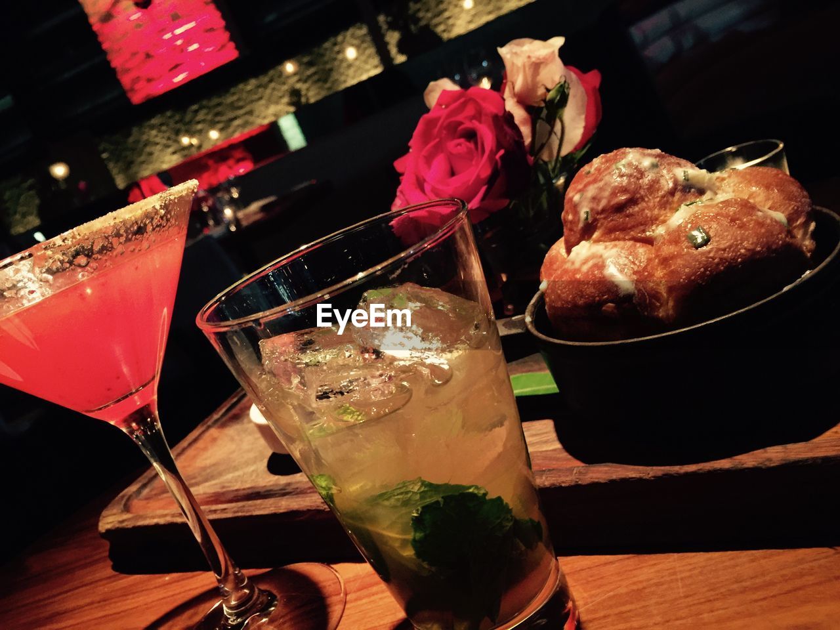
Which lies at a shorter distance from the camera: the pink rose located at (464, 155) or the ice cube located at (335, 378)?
The ice cube is in front.
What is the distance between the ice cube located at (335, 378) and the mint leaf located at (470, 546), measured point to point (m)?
About 0.059 m, straight-line.
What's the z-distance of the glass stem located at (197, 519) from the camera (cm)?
30.6 cm, roughly.
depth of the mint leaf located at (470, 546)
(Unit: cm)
The depth is 22.4 cm.
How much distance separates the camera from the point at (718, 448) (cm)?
The depth is 24.8 cm.
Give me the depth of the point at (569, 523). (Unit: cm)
Depth: 26.8 cm.
